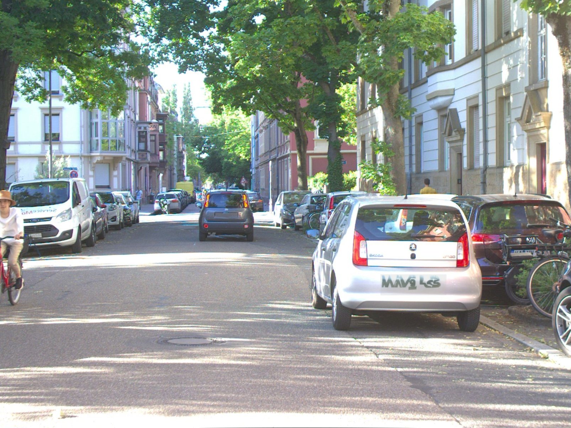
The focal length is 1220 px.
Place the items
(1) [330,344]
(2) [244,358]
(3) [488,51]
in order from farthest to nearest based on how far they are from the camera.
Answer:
1. (3) [488,51]
2. (1) [330,344]
3. (2) [244,358]

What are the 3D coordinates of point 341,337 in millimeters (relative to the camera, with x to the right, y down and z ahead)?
(595, 1296, 12916)

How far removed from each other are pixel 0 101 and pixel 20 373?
48.7 meters

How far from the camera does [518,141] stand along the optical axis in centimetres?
3041

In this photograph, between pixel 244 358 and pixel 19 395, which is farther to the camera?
pixel 244 358

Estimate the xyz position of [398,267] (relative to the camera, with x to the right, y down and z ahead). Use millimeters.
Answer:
(1217, 567, 13123)

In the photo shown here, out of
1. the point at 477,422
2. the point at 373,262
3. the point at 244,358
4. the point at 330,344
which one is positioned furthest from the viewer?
the point at 373,262

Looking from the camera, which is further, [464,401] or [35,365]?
[35,365]

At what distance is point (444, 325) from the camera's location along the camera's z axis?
1414cm

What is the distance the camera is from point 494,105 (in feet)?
104

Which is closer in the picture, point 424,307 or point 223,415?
point 223,415

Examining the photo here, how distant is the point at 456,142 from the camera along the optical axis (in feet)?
125

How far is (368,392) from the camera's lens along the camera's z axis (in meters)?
9.34

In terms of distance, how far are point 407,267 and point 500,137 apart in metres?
18.8

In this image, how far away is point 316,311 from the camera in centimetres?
1562

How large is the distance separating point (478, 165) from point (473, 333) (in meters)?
21.1

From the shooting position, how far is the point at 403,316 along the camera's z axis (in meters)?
15.0

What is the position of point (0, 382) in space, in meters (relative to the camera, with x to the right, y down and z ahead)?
(-2.31, 1.36, 9.93)

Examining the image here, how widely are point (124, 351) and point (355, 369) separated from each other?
2358mm

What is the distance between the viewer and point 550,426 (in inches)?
321

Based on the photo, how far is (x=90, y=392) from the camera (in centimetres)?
934

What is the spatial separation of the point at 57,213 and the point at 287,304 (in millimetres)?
15532

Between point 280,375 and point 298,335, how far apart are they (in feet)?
9.58
